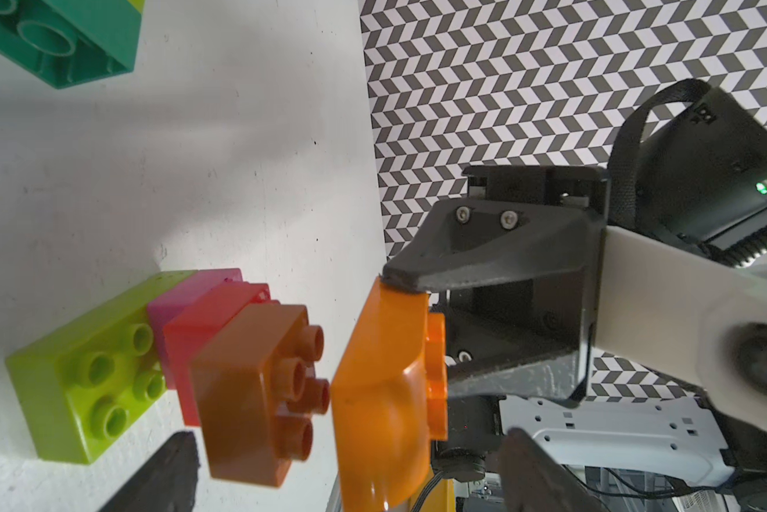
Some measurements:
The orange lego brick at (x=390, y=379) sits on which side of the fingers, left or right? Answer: Right
